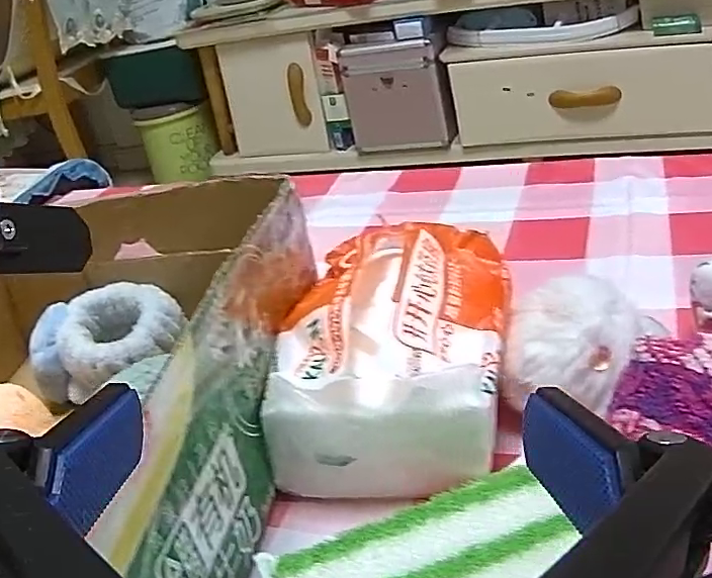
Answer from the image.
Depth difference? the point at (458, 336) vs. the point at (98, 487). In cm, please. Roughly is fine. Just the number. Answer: 19
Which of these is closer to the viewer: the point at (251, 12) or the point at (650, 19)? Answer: point at (650, 19)
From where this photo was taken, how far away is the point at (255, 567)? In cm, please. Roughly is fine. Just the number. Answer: 28
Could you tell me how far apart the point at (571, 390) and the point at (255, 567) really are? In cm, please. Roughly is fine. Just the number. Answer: 14
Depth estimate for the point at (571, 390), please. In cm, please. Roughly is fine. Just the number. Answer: 29
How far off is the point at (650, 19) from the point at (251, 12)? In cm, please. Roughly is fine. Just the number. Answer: 84
